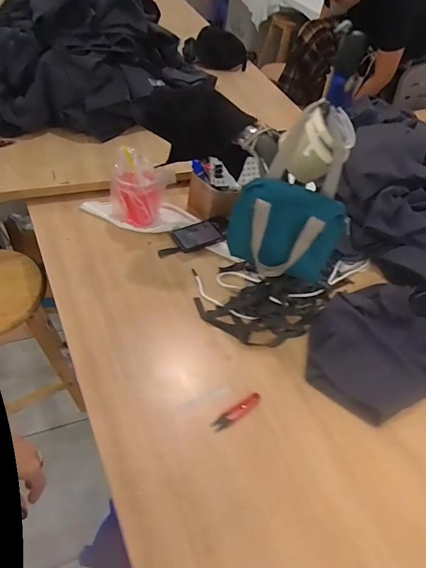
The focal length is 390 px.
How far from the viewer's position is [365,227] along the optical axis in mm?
909

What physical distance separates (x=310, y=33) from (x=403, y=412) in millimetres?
1416

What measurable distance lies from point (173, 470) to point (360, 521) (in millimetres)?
288

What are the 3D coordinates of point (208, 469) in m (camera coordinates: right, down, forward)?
(-0.007, 0.296, 0.627)

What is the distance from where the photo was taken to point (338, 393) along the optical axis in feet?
2.334

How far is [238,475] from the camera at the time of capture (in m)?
0.623

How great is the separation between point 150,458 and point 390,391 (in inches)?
17.56

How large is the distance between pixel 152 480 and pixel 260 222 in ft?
1.499

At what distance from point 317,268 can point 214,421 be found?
1.079 ft

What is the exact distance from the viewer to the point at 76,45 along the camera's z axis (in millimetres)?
991

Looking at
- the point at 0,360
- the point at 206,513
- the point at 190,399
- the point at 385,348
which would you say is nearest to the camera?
the point at 206,513

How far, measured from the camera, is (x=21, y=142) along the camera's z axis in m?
1.023

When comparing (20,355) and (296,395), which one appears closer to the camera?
(296,395)

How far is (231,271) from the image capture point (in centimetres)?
88.9

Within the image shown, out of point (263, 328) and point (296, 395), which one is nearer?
point (296, 395)

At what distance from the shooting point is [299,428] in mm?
664

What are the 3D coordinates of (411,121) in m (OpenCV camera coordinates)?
(0.566, -0.464, 1.110)

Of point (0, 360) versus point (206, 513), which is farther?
point (0, 360)

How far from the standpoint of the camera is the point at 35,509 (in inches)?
45.30

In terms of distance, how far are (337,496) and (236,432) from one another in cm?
17.6

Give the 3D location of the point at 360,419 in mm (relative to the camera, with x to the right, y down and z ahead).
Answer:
(256, 236, 686)

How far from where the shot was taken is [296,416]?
67.7 cm

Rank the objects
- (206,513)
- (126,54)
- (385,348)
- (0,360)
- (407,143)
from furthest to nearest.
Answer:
(0,360)
(126,54)
(407,143)
(385,348)
(206,513)
